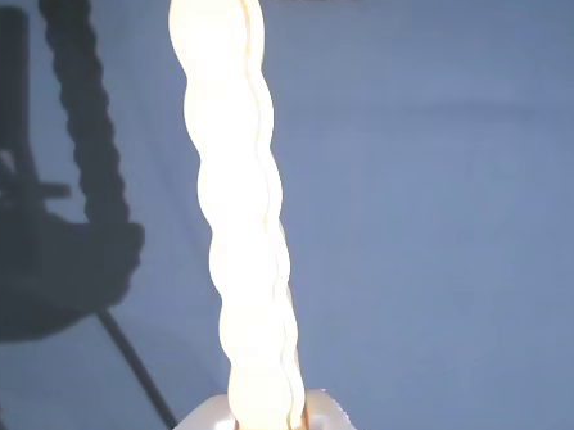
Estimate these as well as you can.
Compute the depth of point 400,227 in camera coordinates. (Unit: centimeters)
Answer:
23 centimeters.
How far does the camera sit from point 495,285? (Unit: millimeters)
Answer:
232 millimeters.
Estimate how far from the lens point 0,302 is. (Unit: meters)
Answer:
0.24 meters.
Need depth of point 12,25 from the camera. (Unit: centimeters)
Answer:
22 centimeters.
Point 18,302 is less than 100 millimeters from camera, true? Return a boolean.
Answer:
False
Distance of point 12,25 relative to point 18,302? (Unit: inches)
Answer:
4 inches.
